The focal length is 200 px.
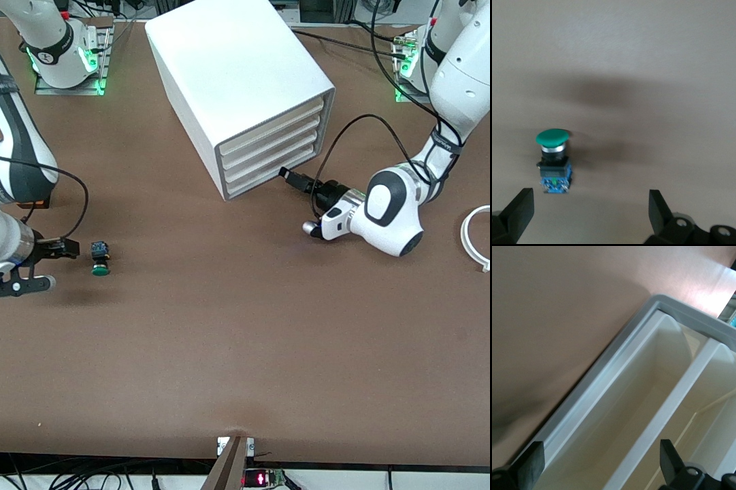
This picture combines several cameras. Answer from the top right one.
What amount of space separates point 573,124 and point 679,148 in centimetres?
14.3

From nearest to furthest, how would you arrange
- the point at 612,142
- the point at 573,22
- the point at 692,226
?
the point at 692,226, the point at 573,22, the point at 612,142

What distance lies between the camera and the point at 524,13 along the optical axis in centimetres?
21.5

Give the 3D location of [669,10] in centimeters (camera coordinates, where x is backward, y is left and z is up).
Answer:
(-21.8, -6.1, 12.3)

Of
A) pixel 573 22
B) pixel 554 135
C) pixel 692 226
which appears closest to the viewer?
pixel 692 226

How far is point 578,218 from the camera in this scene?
0.29m

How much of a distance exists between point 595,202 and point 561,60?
0.20 metres

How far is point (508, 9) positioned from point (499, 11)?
0.035ft

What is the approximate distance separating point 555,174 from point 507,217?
0.13 metres

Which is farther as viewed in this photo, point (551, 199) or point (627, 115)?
point (551, 199)

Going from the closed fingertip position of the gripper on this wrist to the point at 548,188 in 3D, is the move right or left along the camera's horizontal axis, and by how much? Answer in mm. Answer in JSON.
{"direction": "left", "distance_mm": 66}

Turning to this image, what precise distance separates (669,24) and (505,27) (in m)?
0.19

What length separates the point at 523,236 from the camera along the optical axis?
30.4cm

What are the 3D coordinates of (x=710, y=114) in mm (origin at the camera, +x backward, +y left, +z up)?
(-252, -121, 10)

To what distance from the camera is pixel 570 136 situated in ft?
0.85

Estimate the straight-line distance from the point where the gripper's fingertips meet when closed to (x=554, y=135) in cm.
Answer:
10.4

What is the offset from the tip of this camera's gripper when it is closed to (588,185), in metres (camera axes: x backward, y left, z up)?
(-0.116, 0.019, -0.030)

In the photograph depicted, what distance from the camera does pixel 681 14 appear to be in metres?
0.22

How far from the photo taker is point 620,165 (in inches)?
10.65

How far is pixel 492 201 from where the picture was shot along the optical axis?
0.28 metres

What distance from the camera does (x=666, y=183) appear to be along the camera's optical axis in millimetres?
280

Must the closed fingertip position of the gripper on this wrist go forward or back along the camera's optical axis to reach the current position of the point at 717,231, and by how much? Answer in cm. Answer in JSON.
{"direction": "back", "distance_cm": 6.5}

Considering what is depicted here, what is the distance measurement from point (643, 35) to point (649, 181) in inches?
7.53

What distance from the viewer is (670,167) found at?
27.2cm

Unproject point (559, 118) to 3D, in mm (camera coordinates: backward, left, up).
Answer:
(-250, 70, 4)

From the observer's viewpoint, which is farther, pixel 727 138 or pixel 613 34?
pixel 727 138

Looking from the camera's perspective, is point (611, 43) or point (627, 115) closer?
point (611, 43)
